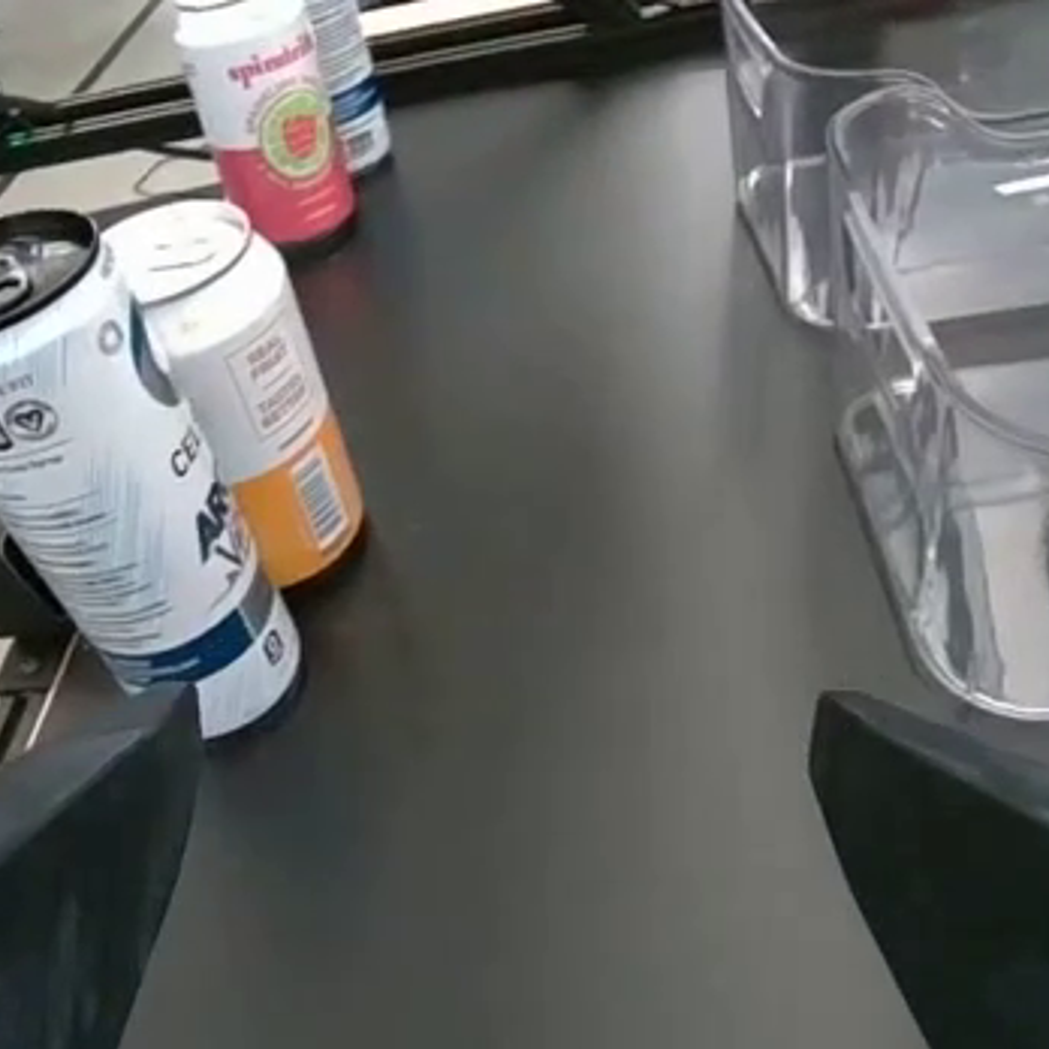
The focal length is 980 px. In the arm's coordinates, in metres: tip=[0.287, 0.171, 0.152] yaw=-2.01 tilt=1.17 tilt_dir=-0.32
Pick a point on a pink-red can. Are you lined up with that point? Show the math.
Pink-red can: at (263, 100)
Spot straight below the gripper: below the image
Offset right in the image ≈ -0.108 m
Offset up in the image ≈ 0.431 m
Image right, in the arm's axes = (cos(yaw), sin(yaw)) = (cos(-2.01), sin(-2.01)) = (-0.425, -0.905)
Image up, in the arm's axes = (-sin(yaw), cos(yaw)) = (0.905, -0.425)
Move = offset right × image right + offset up × image up = -0.108 × (-0.425, -0.905) + 0.431 × (0.905, -0.425) = (0.436, -0.085) m
New position = tip + move = (0.287, 0.171) + (0.436, -0.085) = (0.723, 0.086) m
Distance to move = √(0.436² + (-0.085)²) = 0.444 m
Lined up (within 0.02 m)? 0.444 ≥ 0.02, so no
